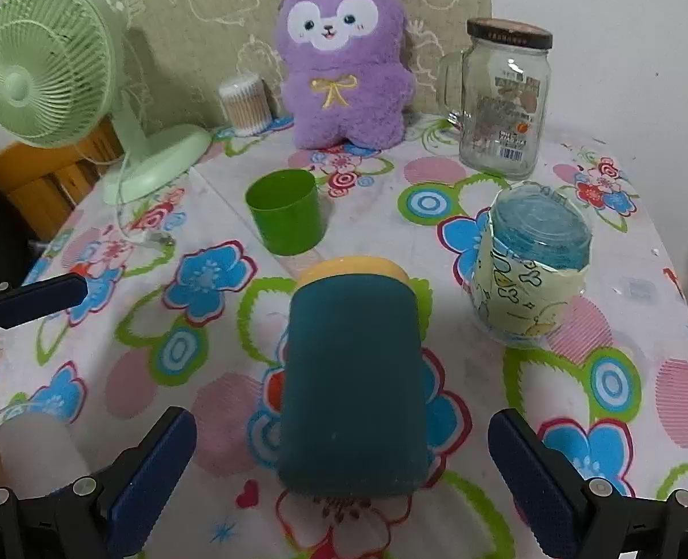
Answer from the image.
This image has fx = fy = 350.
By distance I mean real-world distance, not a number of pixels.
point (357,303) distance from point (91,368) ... 0.225 metres
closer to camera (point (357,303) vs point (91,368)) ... Point (357,303)
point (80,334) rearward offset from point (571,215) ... 0.090 metres
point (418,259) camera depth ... 0.243 metres
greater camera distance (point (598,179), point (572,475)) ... Point (598,179)
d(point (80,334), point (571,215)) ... 0.375 metres
